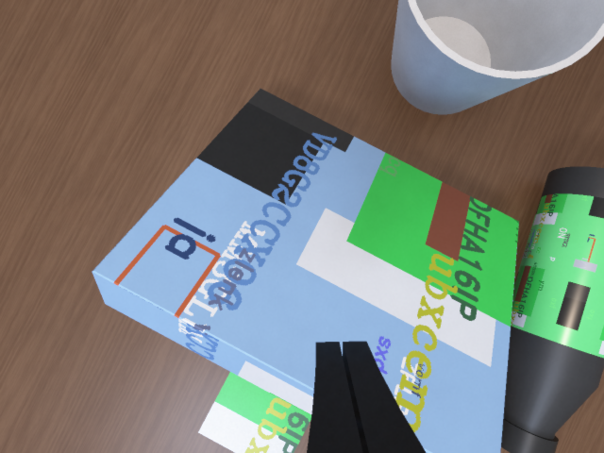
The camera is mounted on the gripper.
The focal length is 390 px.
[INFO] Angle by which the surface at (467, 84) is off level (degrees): 81
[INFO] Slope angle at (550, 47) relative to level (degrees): 81
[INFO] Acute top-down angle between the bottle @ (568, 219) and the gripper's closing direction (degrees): 70
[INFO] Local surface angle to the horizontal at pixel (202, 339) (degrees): 56
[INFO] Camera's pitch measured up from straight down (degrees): 3
